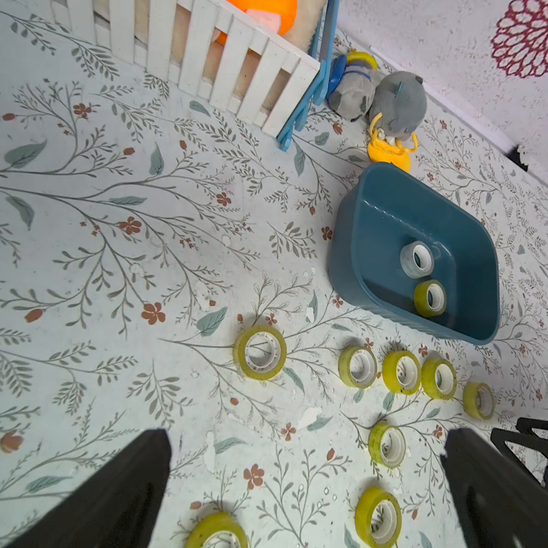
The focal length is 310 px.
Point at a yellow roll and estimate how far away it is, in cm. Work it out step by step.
Location: (256, 335)
Edge pixels: (233, 357), (286, 349)
Size in pixels = sqrt((286 - 233)^2 + (357 - 349)^2) = 54 px
True size ≈ 5.1 cm
Depth = focal length * true size / size in pixels = 310 * 5.1 / 54 = 29.3 cm
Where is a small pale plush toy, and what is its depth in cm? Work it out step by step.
Location: (350, 99)
Edge pixels: (340, 79), (374, 93)
Size in pixels = sqrt((374 - 340)^2 + (93 - 79)^2) = 37 px
True size ≈ 4.8 cm
Depth = focal length * true size / size in pixels = 310 * 4.8 / 37 = 40.2 cm
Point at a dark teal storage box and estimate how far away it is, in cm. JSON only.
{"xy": [393, 212], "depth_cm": 43.3}
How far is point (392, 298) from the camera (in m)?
0.410
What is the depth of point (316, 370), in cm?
33.6
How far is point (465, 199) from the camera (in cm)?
54.9
